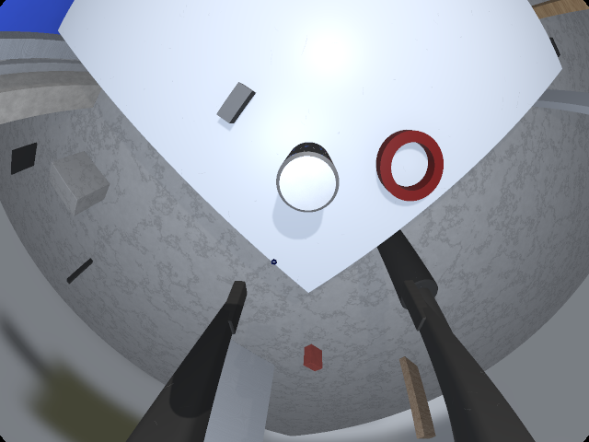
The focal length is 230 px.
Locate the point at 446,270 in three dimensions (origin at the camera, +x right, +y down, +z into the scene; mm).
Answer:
(1147, 371, 1412)

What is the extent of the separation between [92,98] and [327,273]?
1883mm

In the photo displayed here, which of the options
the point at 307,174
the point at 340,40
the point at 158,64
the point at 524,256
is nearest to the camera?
the point at 307,174

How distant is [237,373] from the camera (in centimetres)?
167.0

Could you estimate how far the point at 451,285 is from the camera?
147.3 cm

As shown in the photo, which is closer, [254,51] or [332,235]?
[254,51]

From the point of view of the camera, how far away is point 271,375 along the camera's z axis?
1912 millimetres

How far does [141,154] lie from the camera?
120.9cm

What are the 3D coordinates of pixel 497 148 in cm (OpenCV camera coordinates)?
(132.8, -47.3, 100.6)

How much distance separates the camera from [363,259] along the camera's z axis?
4.628 ft

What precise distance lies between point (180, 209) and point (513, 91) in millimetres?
1625

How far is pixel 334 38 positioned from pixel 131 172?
156.9 centimetres

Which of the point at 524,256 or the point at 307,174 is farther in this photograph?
the point at 524,256

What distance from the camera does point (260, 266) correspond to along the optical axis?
1.492 metres

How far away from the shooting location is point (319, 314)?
165.3cm

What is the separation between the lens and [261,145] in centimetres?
33.3

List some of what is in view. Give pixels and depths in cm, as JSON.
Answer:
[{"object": "can", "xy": [307, 179], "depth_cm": 22.6}, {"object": "block", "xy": [236, 103], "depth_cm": 28.5}]

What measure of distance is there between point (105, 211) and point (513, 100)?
2.316 metres
